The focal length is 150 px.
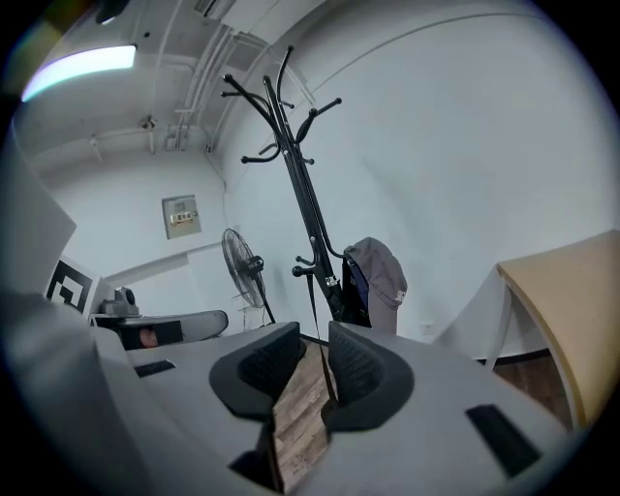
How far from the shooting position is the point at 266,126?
1185 mm

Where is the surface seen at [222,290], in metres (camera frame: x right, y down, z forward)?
(-1.303, 0.561, 1.881)

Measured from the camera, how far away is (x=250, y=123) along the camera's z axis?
132.1cm

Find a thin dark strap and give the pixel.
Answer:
[320,339]

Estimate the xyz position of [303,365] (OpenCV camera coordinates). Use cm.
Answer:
(-10.3, 119.3, 130.9)

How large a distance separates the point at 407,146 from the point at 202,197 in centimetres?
246.6

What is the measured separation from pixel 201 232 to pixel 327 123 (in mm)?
2011

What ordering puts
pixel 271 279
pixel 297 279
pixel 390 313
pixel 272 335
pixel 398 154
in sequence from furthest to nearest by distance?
pixel 271 279 → pixel 297 279 → pixel 398 154 → pixel 390 313 → pixel 272 335

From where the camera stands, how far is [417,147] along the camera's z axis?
0.577 meters

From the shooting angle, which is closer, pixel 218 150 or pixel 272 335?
pixel 272 335

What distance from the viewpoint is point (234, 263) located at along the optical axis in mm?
1362

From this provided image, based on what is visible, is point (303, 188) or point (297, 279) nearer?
point (303, 188)

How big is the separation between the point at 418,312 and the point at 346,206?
2.675 ft

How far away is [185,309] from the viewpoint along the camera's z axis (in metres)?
1.501

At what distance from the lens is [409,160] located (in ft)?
2.040

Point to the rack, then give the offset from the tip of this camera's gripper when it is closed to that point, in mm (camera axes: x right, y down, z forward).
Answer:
(302, 199), offset (-22, -194, 281)

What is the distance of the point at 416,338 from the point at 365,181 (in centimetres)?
108.5

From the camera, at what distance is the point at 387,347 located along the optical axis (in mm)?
65

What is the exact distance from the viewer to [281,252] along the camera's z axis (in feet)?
4.922
